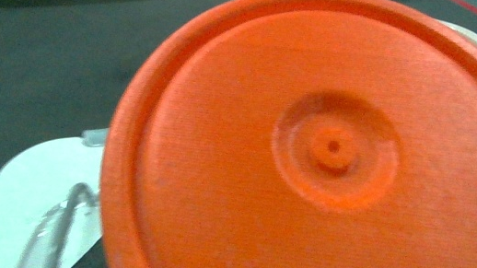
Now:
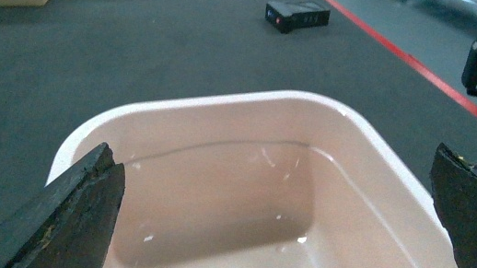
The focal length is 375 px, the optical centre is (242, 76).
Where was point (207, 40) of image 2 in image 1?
hidden
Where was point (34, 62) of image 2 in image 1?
[154, 27]
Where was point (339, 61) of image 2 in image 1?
hidden
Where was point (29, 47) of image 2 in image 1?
[145, 17]
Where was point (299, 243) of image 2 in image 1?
hidden
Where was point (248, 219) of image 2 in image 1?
hidden
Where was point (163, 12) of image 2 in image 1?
out of view
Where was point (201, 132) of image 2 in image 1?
hidden
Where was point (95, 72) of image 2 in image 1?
hidden
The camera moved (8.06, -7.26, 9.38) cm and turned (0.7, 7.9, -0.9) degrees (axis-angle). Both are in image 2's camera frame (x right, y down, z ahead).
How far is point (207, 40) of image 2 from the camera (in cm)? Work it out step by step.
Same point in image 1: hidden, so can't triangulate
Depth ≈ 79.7 cm
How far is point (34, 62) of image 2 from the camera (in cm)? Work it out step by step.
Same point in image 1: (154, 27)
Lens distortion: small
Without the rotation = (154, 27) rotated by (-0.7, -7.9, 0.9) degrees = (98, 28)
Shift in x = 98 − 34 = 64 px
Pixels from centre = 98 − 242 = -144 px
Depth = (focal length × move right − pixels from centre × move ahead) / shift = (375 × 8.06 − (-144) × 9.38) / 64 = (3022.5 − (-1350.72)) / 64 = 4373.22 / 64 = 68.3 cm
